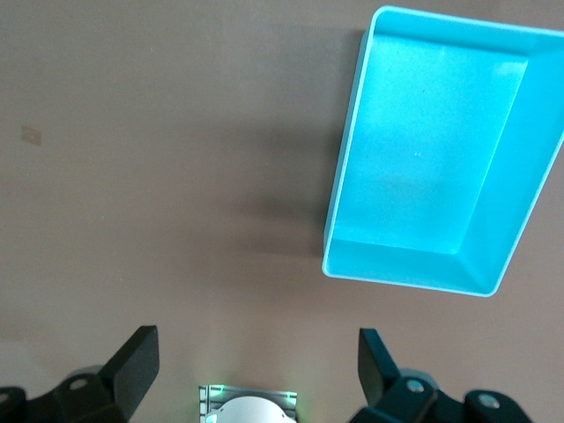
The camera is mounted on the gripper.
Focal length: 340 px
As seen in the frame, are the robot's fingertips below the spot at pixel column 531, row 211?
yes
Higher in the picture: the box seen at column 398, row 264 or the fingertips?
the box seen at column 398, row 264
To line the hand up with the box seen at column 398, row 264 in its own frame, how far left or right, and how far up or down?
right: 18.2 cm; down: 5.5 cm
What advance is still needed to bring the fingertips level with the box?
33.0 cm
